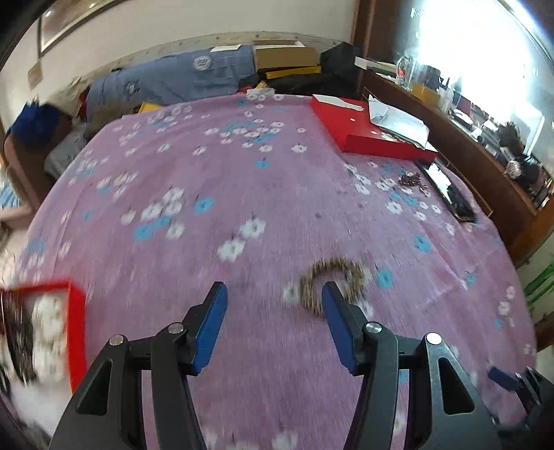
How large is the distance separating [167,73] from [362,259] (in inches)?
64.43

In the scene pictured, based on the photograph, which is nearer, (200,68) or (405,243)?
(405,243)

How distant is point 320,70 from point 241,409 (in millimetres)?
1363

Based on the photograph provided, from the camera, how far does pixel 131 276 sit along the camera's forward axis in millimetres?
177

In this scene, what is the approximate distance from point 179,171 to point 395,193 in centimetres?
32.2

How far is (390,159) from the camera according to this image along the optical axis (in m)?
0.341

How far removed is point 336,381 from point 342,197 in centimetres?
21.4

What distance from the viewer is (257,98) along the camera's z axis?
1.488 ft

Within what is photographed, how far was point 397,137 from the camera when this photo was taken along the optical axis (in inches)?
13.24

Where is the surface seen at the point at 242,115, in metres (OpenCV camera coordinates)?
(-0.072, -0.254, 0.413)

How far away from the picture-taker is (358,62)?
84.7 centimetres

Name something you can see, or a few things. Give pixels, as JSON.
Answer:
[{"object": "brown bracelet", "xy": [307, 290]}, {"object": "red tray", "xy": [76, 332]}]

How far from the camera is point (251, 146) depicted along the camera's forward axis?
1.077 ft

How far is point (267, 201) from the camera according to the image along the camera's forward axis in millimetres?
251

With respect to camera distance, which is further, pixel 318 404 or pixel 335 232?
pixel 335 232

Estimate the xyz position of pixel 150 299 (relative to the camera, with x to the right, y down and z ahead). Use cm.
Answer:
(-11.7, 6.4, 16.7)

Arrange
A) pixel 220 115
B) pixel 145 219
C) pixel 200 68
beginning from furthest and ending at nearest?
pixel 200 68 > pixel 220 115 > pixel 145 219

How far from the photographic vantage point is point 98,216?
0.724 ft
